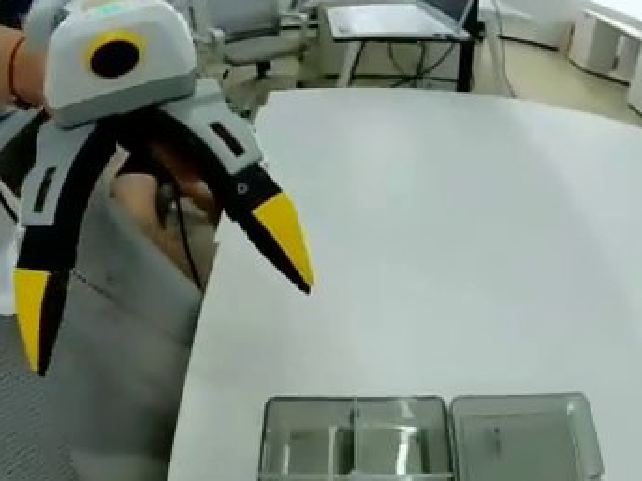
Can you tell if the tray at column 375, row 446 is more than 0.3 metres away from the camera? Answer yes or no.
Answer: no
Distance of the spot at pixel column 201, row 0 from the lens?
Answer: 2.758 metres
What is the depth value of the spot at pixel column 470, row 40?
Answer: 0.697 metres
